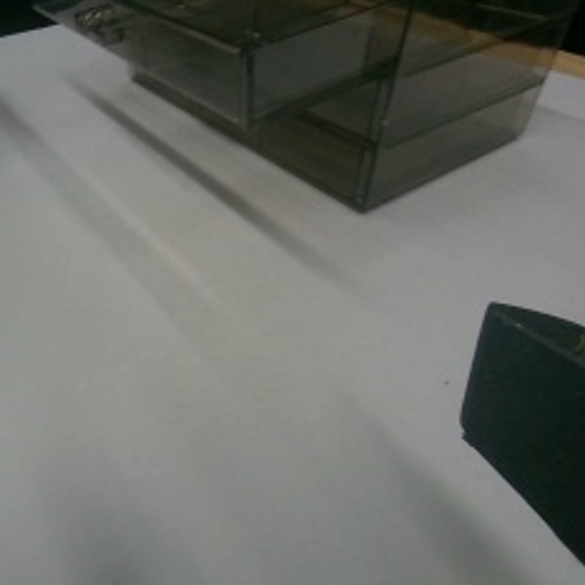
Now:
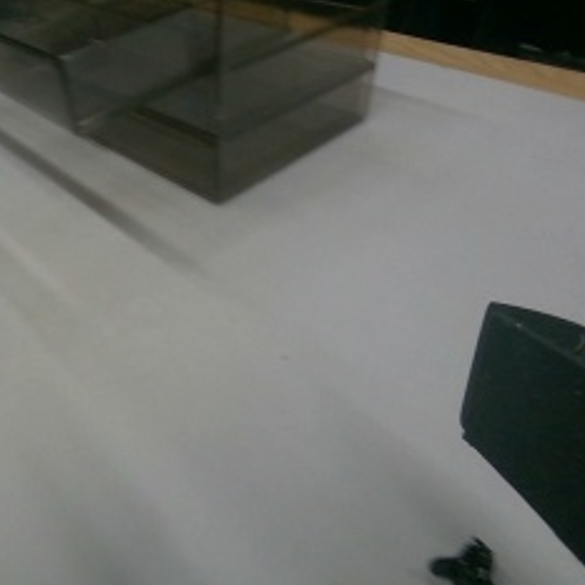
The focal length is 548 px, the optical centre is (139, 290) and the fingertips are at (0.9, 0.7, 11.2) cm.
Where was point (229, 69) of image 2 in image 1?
[405, 73]
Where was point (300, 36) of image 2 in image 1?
[478, 45]
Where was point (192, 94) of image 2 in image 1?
[355, 96]
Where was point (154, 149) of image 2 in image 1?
[295, 149]
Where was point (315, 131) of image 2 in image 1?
[468, 146]
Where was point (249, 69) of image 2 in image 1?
[424, 74]
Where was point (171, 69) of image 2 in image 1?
[344, 68]
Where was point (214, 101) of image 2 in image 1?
[382, 106]
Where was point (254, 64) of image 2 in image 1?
[430, 69]
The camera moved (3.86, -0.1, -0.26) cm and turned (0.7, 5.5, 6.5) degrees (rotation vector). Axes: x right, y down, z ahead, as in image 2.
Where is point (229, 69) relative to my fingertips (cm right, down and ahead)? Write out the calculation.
Same point in image 1: (405, 73)
Lens distortion: small
Without the rotation = (405, 73) rotated by (-0.7, -5.5, -6.5) degrees = (317, 64)
Shift in x = 317 - 229 = 88 px
Pixels from centre = 317 - 139 = 178 px
Depth = (focal length * move right - pixels from centre * move ahead) / shift = (548 * 3.86 - 178 * (-0.26)) / 88 = (2115.28 - (-46.28)) / 88 = 2161.56 / 88 = 24.6 cm
Right of the camera = (x - centre x) * depth / focal length = (229 - 139) * 24.6 / 548 = 4.0 cm
Down from the camera = (y - centre y) * depth / focal length = (69 - 290) * 24.6 / 548 = -9.9 cm
Offset = (right, down, depth) - fingertips = (4.0, -9.9, 24.6) - (0.9, 0.7, 11.2) = (3.1, -10.6, 13.4) cm
Would closing now pinch that exact spot? no
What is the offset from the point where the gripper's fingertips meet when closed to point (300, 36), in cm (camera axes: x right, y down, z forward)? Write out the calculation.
Same point in image 1: (478, 45)
Lens distortion: small
Without the rotation = (478, 45) rotated by (-0.7, -5.5, -6.5) degrees = (380, 33)
Shift in x = 380 - 300 = 80 px
Pixels from centre = 380 - 139 = 241 px
Depth = (focal length * move right - pixels from centre * move ahead) / shift = (548 * 3.86 - 241 * (-0.26)) / 80 = (2115.28 - (-62.66)) / 80 = 2177.94 / 80 = 27.2 cm
Right of the camera = (x - centre x) * depth / focal length = (300 - 139) * 27.2 / 548 = 8.0 cm
Down from the camera = (y - centre y) * depth / focal length = (36 - 290) * 27.2 / 548 = -12.6 cm
Offset = (right, down, depth) - fingertips = (8.0, -12.6, 27.2) - (0.9, 0.7, 11.2) = (7.1, -13.3, 16.0) cm
Would closing now pinch that exact spot? no
